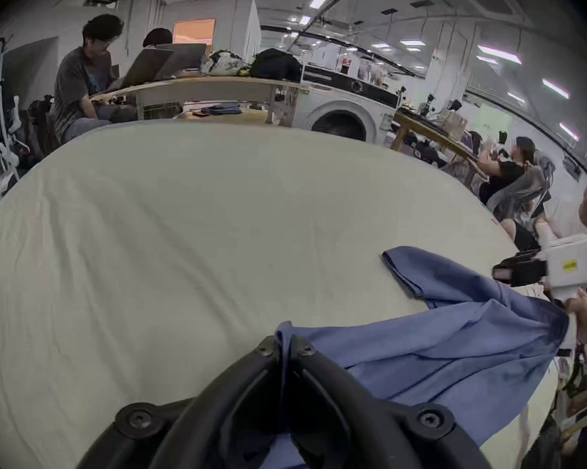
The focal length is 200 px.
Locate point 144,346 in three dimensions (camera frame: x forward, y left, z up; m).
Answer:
(0.123, 0.127, -0.094)

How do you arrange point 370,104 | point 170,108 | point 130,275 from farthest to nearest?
point 170,108 > point 370,104 > point 130,275

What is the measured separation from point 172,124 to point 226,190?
556 mm

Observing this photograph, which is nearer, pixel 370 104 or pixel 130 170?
pixel 130 170

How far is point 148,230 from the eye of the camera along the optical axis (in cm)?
21.5

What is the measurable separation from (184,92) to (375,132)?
108.1 centimetres

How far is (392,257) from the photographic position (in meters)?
0.262

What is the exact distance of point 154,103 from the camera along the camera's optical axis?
78.5 centimetres

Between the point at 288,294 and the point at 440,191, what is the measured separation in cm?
71.3

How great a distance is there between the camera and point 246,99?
894 mm

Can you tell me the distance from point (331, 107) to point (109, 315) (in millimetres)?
1186

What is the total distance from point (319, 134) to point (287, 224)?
60.6cm

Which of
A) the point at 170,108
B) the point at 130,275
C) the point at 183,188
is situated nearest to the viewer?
the point at 130,275

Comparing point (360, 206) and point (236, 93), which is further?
point (236, 93)

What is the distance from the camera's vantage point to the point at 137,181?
28.6cm

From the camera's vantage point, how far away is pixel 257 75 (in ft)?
2.583

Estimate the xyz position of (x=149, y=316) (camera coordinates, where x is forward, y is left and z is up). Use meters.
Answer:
(0.144, 0.132, -0.074)

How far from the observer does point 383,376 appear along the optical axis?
0.131 metres

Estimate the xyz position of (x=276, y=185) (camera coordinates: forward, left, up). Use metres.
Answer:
(0.351, 0.030, 0.087)

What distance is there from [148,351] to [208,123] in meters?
0.728

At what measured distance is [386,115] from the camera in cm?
98.6

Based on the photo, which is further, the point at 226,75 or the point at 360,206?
the point at 226,75

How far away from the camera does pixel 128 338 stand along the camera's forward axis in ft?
0.401
